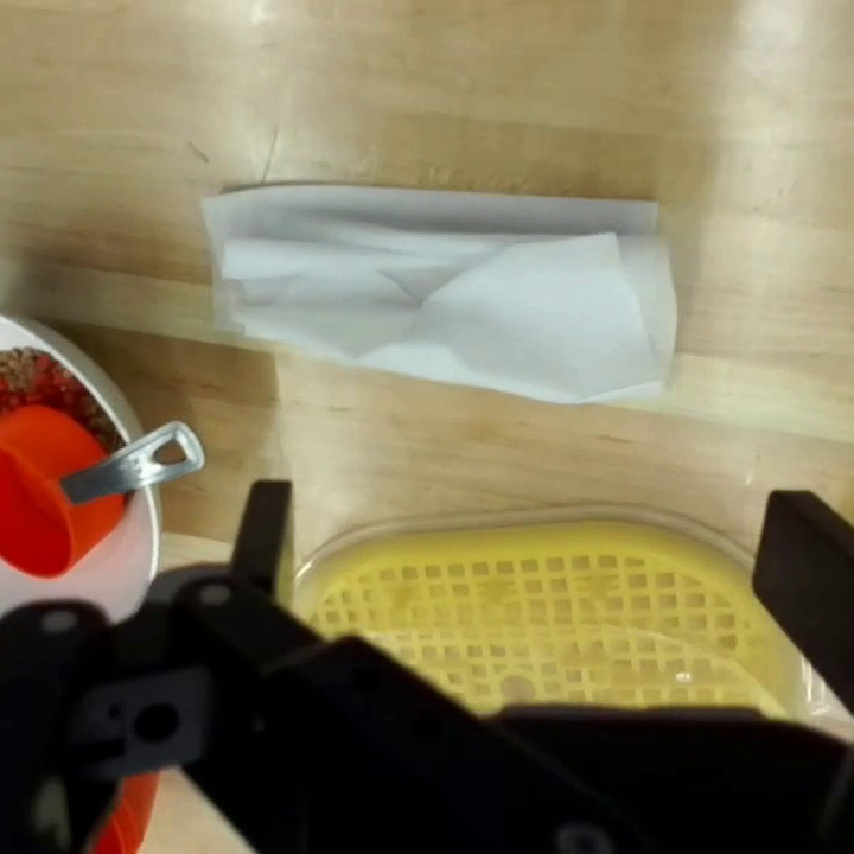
In camera coordinates, the butcher-block table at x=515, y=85 has a depth of 31.4 centimeters.
In camera coordinates, the folded white towel has a depth of 33.0 centimeters.
In camera coordinates, the scoop has a depth of 41.3 centimeters.
For the folded white towel, the width is 7.4 centimeters.
The Euclidean distance from the folded white towel at x=443, y=295 to the scoop at x=18, y=510 measures 23.0 centimeters.
Measured end to end, the folded white towel is approximately 18.7 centimeters.
